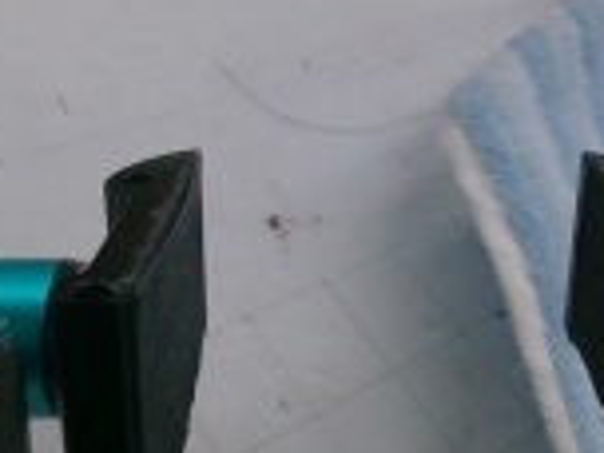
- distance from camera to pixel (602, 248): 10 centimeters
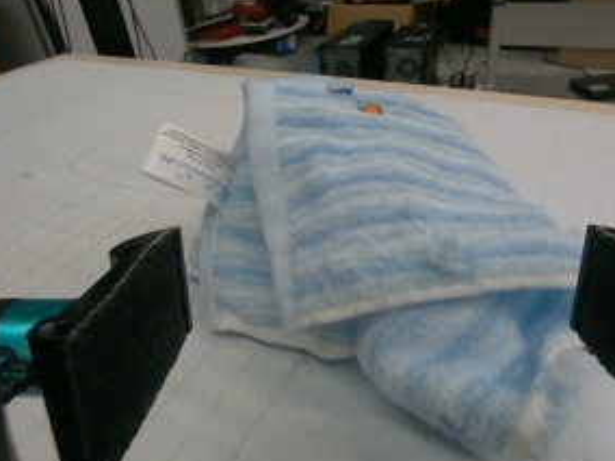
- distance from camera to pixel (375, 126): 20 centimeters
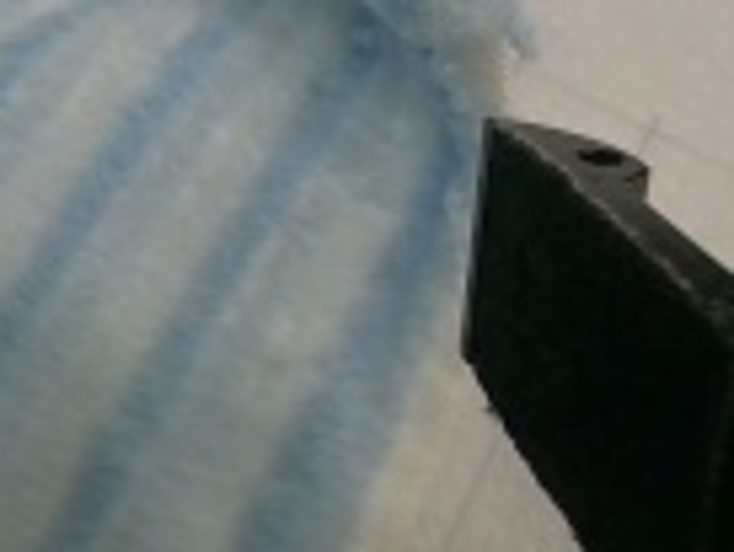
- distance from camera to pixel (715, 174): 17 centimeters
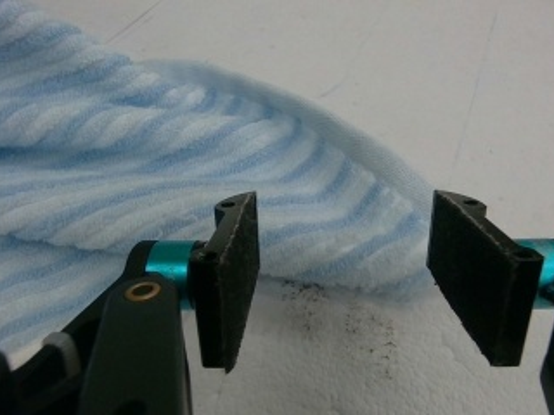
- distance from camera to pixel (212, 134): 17 centimeters
